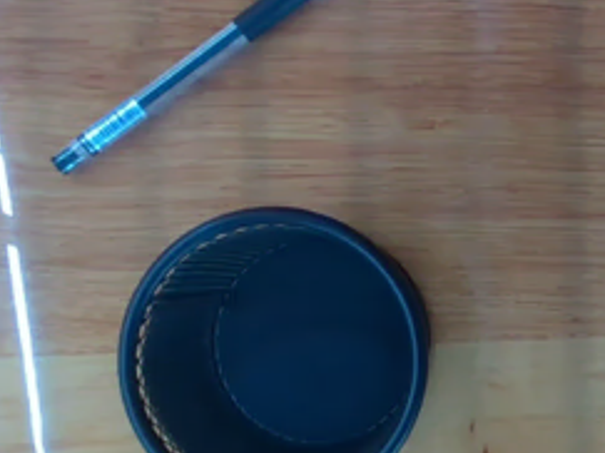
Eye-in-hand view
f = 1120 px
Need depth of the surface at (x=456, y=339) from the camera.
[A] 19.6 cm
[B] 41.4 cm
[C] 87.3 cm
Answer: B
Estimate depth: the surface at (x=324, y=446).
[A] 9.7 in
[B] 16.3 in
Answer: B
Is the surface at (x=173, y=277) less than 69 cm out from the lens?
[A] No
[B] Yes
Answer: B
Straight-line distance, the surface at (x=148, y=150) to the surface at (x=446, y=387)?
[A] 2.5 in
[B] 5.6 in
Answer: B
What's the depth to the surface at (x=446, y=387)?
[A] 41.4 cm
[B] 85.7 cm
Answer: A
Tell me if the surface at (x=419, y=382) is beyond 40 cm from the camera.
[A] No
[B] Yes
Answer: A
